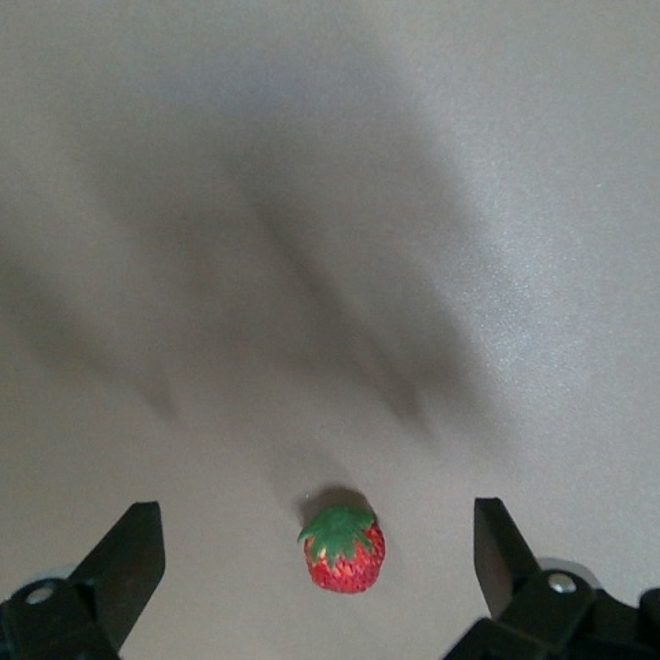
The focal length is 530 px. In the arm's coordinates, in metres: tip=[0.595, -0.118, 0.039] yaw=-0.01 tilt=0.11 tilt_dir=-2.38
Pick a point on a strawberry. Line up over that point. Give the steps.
Strawberry: pixel (344, 549)
Spot straight below the gripper: (333, 469)
Error right in the picture ≈ 0.005 m
Error up in the picture ≈ -0.020 m
Picture right, in the arm's axes = (cos(yaw), sin(yaw)) = (cos(-0.01), sin(-0.01)) = (1.000, -0.010)
Picture up, in the arm's axes = (-sin(yaw), cos(yaw)) = (0.010, 1.000)
Move = error right × picture right + error up × picture up = 0.005 × (1.000, -0.010) + (-0.020) × (0.010, 1.000) = (0.005, -0.020) m
Goal = tip + move = (0.595, -0.118) + (0.005, -0.020) = (0.600, -0.138) m
Length of the move = √(0.005² + (-0.020)²) = 0.021 m
Lined up already (within 0.02 m)? 0.021 ≥ 0.02, so no
